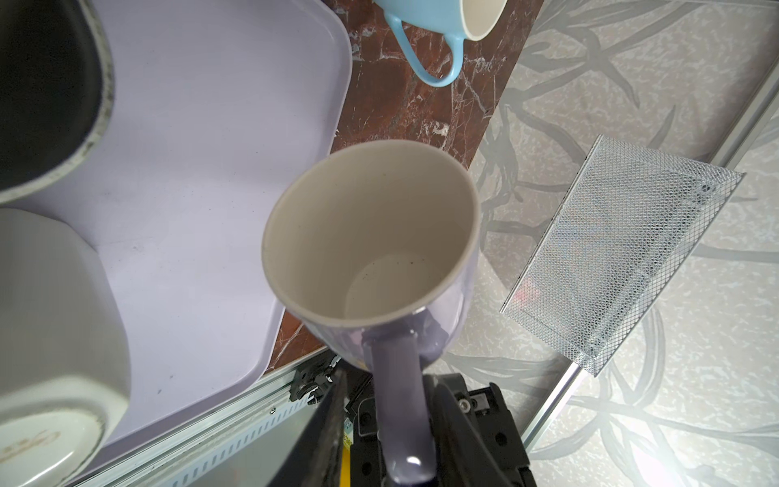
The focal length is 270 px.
From the hand's current position, the blue mug at pixel (461,19) is to the right.
As shown by the wrist cam, the gripper reaches the blue mug at pixel (461,19) in aim by moving up.
The forward distance from the fingertips along the gripper's pointing direction to the blue mug at pixel (461,19) is 17cm.
